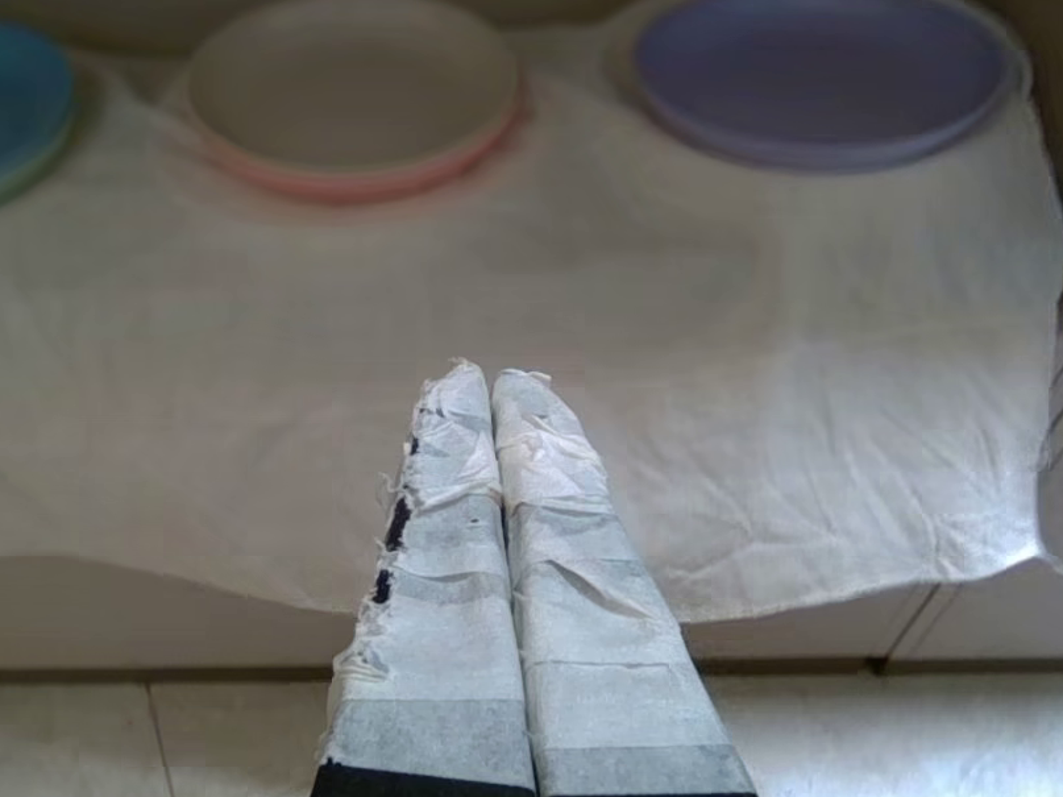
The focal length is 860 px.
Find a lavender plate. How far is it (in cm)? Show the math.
Position in the image: (805, 73)
Opposite edges: (636, 74), (1024, 74)
Size in the image = 1024 - 636 = 388 px
Real size ≈ 21.2 cm
Distance = focal length × real size / size in the image = 860 × 21.2 / 388 = 47.0 cm
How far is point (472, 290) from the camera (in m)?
0.452
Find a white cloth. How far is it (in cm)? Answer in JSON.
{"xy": [96, 372], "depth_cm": 45.1}
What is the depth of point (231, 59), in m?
0.536
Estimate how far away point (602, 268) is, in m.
0.456
